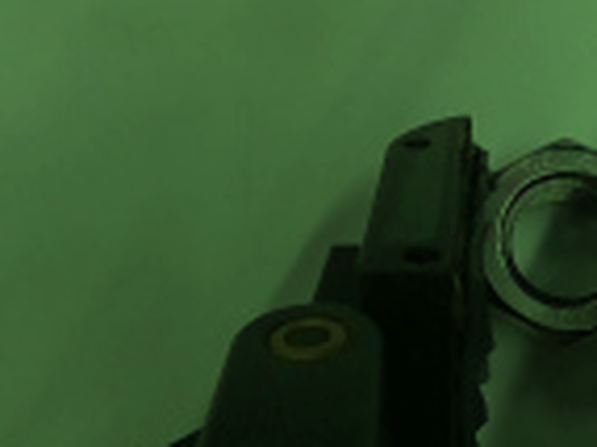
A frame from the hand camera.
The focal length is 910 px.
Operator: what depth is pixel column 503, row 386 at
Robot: 10.6 cm
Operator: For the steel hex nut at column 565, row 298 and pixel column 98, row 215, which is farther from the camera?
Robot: Pixel column 98, row 215
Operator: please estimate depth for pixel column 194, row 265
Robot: 11.7 cm
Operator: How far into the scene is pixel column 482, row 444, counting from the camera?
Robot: 10.6 cm
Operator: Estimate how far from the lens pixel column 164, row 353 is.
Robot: 11.5 cm
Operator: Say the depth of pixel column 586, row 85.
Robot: 11.1 cm
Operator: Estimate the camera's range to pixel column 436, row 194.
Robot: 8.3 cm
